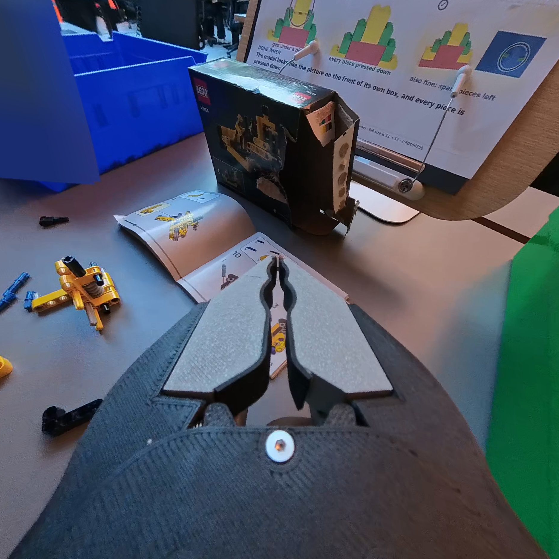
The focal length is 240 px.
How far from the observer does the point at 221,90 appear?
21.7 cm

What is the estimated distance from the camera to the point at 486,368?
0.611 feet

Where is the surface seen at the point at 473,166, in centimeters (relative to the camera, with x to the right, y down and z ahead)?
(16.1, -9.3, 20.1)

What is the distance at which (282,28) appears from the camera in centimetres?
26.4

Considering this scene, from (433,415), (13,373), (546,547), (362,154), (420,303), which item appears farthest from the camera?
(362,154)

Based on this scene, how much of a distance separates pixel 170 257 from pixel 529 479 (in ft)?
0.863

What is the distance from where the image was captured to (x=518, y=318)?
194mm

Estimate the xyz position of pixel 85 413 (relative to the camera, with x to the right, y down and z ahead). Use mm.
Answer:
(-117, 81, 145)

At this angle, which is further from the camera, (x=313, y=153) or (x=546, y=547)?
(x=313, y=153)

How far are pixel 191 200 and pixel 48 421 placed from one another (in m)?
0.215

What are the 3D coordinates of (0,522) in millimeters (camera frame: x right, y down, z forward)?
(-137, 120, 117)

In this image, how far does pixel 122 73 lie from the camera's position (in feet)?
0.912

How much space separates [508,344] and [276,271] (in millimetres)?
199

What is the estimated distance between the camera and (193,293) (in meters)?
0.206

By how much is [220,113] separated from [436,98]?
19.5cm

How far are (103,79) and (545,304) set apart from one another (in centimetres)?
45.7

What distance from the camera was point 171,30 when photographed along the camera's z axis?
1.156 meters

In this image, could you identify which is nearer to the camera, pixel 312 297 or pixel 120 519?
pixel 120 519

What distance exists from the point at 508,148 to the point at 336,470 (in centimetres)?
26.0

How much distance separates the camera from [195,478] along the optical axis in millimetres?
45

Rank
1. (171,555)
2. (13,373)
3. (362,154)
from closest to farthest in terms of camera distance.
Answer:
(171,555)
(13,373)
(362,154)

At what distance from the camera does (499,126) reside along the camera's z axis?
189 millimetres
